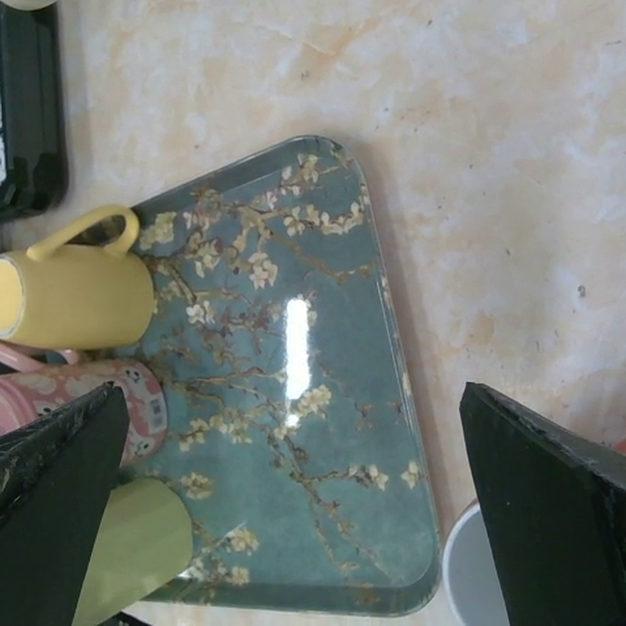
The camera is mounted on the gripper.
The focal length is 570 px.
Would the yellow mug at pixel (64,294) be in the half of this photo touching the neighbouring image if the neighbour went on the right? no
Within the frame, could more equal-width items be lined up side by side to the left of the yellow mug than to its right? no
